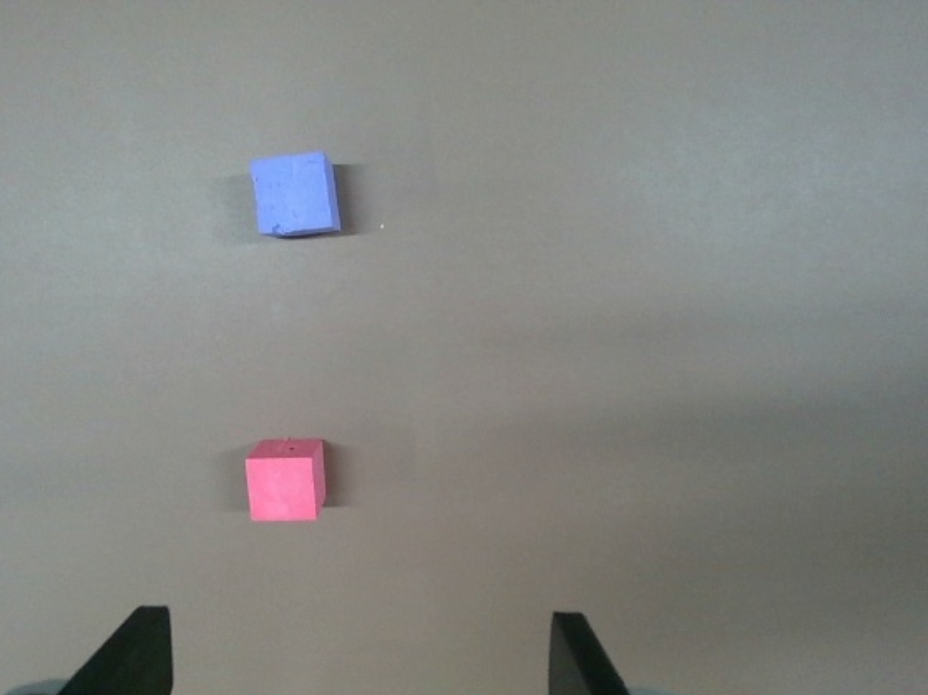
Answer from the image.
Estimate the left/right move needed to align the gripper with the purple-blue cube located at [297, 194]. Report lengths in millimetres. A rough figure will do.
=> left 74
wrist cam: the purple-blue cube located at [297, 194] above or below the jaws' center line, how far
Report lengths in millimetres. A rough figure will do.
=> up 200
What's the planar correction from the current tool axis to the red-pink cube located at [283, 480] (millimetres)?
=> left 96; down 40
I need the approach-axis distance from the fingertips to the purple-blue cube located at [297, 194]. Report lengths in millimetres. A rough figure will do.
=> 371
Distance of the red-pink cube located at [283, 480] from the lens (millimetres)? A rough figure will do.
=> 570
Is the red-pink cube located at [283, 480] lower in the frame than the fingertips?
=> no
